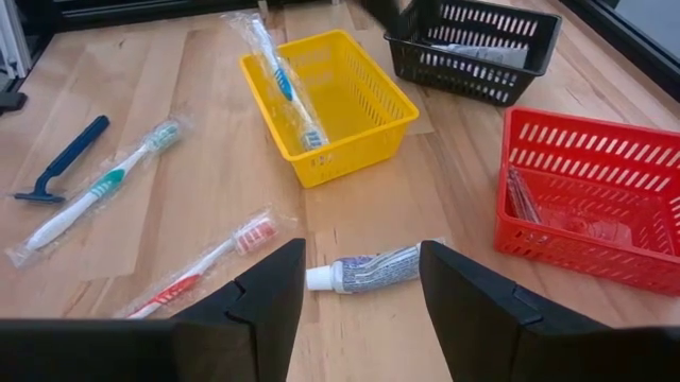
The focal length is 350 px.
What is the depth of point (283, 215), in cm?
29.2
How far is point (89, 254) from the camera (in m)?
0.28
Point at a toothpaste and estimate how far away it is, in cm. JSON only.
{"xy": [362, 274], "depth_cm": 23.8}
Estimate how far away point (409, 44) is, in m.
0.34
